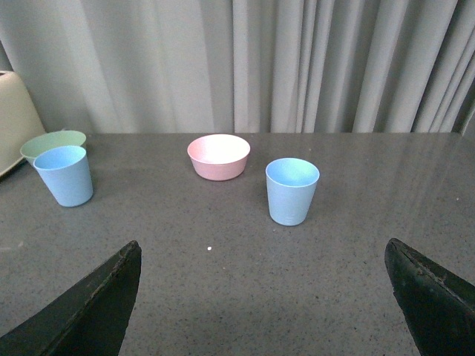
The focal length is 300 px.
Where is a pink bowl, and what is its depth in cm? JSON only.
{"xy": [218, 156], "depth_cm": 63.9}
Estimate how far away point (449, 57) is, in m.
0.616
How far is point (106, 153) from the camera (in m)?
0.672
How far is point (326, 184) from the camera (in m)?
0.561
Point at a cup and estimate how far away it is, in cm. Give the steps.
Location: (292, 177)
Opposite edges: (292, 158), (292, 225)
Size in pixels = 225 - 158 = 67 px
Physical size ≈ 10.5 cm
Depth = focal length * physical size / size in pixels = 300 * 10.5 / 67 = 47.0 cm
